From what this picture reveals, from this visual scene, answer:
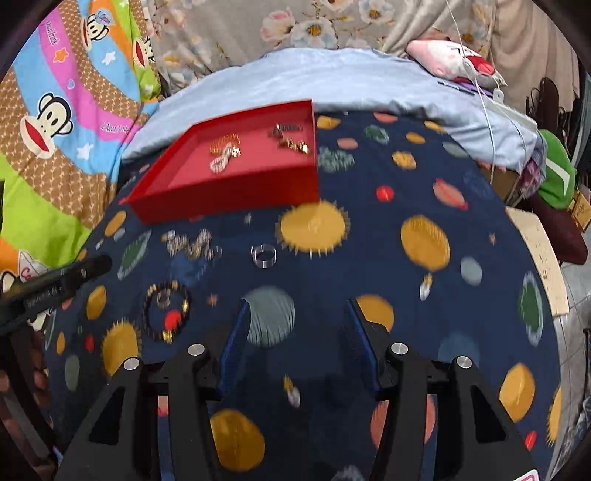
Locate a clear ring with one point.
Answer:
(264,255)

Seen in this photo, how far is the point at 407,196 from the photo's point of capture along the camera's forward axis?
22.6 cm

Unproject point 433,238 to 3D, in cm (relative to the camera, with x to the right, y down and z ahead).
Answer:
(12.8, -1.0, 18.8)

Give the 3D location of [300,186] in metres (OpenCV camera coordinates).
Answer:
(0.003, -0.061, 0.218)

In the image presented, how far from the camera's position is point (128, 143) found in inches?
18.29

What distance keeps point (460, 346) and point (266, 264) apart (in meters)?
0.176

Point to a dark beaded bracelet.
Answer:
(166, 315)

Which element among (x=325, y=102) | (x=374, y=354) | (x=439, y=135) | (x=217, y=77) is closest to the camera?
(x=374, y=354)

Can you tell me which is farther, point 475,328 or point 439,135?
point 439,135

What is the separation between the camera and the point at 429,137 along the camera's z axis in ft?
1.016

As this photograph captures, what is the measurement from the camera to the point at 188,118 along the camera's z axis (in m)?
0.453

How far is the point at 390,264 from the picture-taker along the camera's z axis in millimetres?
180

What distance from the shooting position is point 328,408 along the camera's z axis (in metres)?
0.122

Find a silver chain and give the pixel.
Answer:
(192, 244)

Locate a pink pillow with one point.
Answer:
(447, 59)

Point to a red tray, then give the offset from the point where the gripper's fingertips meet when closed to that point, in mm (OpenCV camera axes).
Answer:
(236, 195), offset (-64, -92, 100)

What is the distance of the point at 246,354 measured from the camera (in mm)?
154

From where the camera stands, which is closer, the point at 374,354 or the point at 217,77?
the point at 374,354

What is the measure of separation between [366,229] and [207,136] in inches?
14.56

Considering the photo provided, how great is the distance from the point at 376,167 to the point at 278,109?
0.220 metres

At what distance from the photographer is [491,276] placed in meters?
0.152

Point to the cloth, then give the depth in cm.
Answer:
(388, 296), 16.5 cm

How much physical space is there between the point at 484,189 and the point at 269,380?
0.327 meters
